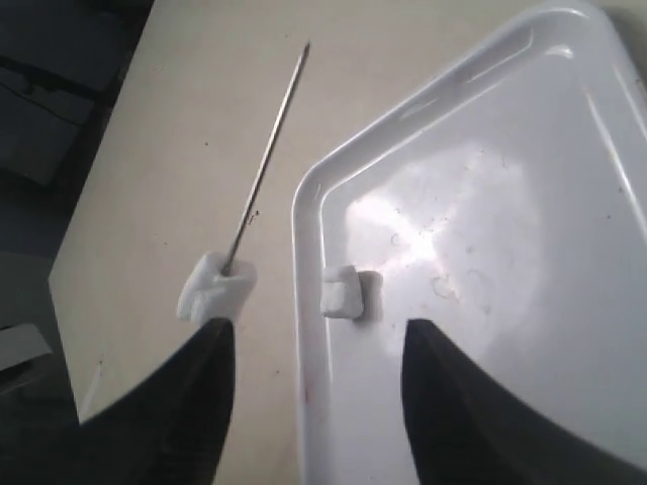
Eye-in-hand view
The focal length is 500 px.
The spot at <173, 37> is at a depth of 644 mm.
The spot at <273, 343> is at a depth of 298 mm.
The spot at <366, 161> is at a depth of 273 mm.
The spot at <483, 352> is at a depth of 190 mm.
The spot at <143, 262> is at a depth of 504 mm.
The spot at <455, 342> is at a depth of 201 mm.
